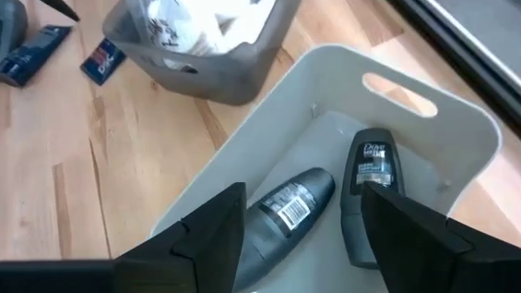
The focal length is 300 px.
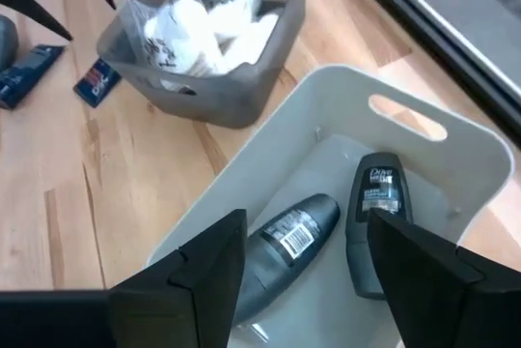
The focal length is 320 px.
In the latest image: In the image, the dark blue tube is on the left.
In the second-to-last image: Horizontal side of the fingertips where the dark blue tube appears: left
